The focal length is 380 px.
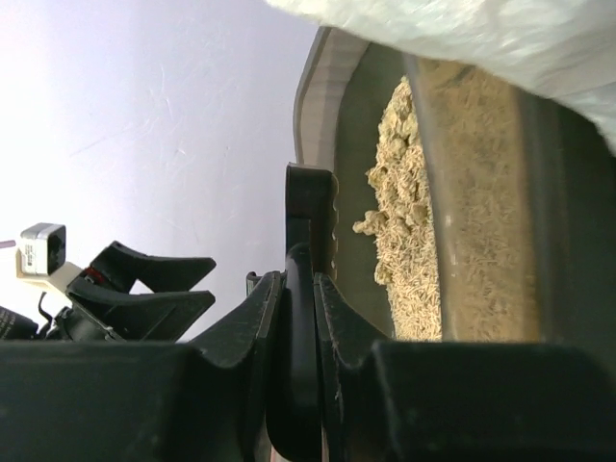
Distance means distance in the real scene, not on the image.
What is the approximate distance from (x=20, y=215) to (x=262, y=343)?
31.40 inches

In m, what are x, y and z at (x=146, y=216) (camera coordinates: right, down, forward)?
(-0.301, -0.037, 0.728)

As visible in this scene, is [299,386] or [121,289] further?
[121,289]

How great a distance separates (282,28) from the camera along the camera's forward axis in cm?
70.5

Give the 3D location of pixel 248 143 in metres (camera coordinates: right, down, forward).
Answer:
(-0.105, -0.178, 0.736)

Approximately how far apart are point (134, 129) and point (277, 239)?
34.2 cm

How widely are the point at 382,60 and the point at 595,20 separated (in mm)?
278

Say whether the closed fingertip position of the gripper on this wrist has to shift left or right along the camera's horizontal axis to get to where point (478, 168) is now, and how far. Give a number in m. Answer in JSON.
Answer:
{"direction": "right", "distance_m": 0.073}

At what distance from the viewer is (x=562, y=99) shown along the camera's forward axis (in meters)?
0.116

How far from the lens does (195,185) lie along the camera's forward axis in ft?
2.407

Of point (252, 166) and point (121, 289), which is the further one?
point (252, 166)

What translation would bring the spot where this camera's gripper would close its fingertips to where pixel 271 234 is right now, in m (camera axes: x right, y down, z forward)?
(-0.061, -0.020, 0.631)

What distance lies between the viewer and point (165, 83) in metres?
0.687

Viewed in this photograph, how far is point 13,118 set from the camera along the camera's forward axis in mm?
654

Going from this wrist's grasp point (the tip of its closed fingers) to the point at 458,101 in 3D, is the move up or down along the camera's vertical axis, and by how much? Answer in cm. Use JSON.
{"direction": "up", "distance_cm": 7.3}

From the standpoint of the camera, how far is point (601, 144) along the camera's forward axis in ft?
0.542

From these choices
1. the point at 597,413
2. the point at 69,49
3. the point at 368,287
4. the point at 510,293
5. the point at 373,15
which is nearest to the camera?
the point at 597,413

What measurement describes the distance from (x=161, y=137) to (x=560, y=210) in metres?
0.693

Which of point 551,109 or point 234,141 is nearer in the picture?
point 551,109

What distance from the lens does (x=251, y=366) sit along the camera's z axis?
0.206 feet

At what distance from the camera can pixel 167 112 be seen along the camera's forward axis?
698 mm

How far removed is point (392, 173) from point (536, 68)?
262 millimetres

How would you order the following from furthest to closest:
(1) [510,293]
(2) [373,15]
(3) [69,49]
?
(3) [69,49] → (1) [510,293] → (2) [373,15]

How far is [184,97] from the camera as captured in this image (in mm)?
698

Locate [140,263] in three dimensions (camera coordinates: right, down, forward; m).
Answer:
(-0.187, 0.032, 0.432)

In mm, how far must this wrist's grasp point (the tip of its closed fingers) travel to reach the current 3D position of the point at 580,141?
129

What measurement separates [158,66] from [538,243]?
713mm
